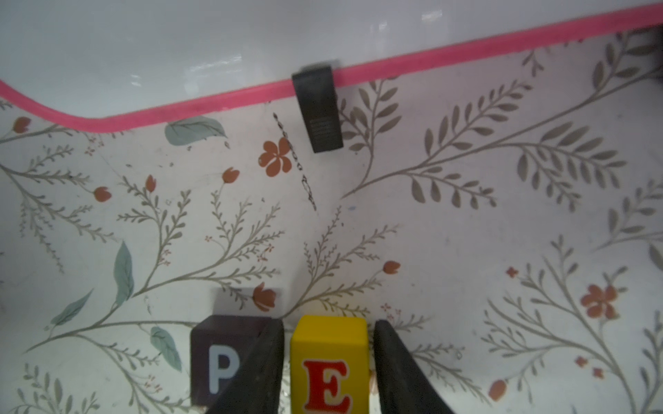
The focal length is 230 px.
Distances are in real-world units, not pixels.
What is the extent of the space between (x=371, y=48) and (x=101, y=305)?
16.6 centimetres

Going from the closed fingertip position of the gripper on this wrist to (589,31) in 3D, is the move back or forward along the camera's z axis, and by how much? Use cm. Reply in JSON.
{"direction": "back", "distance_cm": 2.1}

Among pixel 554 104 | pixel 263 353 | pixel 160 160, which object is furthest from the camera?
pixel 160 160

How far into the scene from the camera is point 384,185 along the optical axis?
10.2cm

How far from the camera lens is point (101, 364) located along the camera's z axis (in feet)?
0.38

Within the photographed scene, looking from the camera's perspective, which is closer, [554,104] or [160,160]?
[554,104]

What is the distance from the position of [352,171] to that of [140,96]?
0.08 meters

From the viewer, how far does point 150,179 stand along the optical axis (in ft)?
0.38

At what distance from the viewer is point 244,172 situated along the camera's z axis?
11.0cm

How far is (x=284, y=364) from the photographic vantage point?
0.10 meters

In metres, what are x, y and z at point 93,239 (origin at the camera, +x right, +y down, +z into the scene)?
(-0.121, 0.017, 0.119)

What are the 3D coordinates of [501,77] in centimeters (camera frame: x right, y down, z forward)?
(7.3, -5.0, 9.7)

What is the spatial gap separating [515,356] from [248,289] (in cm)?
11.6

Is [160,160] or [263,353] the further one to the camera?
[160,160]

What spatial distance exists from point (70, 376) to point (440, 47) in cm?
21.8

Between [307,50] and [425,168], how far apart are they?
2.50 inches

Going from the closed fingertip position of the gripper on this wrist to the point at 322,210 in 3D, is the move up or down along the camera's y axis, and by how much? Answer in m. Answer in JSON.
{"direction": "up", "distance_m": 0.048}

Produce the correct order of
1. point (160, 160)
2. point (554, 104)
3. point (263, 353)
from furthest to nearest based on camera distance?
point (160, 160) → point (554, 104) → point (263, 353)

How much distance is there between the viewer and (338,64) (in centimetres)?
7.9

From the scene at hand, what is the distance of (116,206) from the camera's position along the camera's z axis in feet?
0.39

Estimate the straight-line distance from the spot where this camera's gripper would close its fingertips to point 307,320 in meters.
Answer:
0.01

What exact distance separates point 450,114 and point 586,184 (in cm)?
5.9

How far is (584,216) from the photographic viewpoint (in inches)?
3.64

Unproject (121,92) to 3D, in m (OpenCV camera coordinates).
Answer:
(-0.073, -0.037, 0.082)

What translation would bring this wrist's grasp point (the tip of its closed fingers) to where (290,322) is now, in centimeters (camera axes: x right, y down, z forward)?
(-1.8, -0.1, 1.0)

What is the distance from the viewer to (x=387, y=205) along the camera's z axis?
0.334ft
